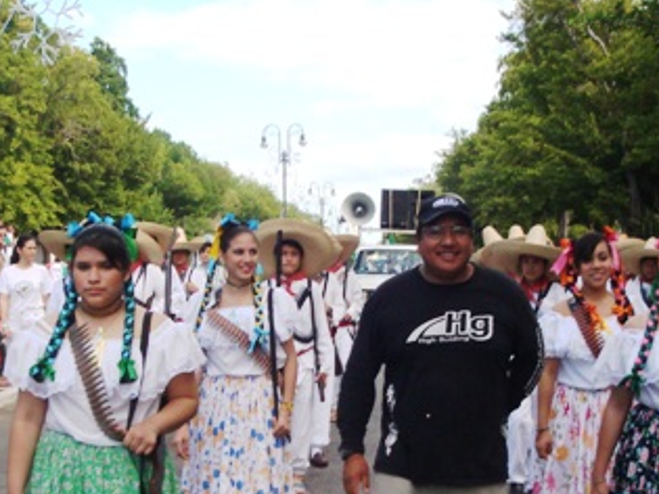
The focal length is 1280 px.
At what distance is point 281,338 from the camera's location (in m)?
6.63

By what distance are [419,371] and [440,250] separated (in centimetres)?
45

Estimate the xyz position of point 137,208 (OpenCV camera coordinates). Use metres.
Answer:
(-8.70, -1.70, 58.65)

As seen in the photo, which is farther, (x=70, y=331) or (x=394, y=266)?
(x=394, y=266)

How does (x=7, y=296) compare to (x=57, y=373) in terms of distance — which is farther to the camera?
(x=7, y=296)

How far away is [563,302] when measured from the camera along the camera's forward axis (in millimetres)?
6595

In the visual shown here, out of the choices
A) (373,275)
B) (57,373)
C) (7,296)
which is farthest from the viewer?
(373,275)

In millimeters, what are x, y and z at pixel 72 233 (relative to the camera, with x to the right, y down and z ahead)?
(-1001, -49, 5040)

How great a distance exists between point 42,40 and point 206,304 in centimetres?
734

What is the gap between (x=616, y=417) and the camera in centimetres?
475

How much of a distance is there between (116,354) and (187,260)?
10287 millimetres

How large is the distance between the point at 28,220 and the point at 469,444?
43431 mm

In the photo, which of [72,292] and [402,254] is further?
[402,254]

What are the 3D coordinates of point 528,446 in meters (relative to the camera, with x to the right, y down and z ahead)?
(1.37, 1.38, 8.75)

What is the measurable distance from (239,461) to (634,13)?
52.5ft

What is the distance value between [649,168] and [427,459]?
100 feet

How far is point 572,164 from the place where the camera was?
33.8 metres

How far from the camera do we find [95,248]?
14.5 ft

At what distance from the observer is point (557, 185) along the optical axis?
112 feet

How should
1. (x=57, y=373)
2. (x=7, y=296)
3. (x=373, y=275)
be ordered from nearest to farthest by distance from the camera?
(x=57, y=373) < (x=7, y=296) < (x=373, y=275)

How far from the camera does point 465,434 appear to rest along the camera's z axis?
459 cm

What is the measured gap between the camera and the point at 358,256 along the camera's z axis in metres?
23.0

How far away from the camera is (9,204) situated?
148 feet
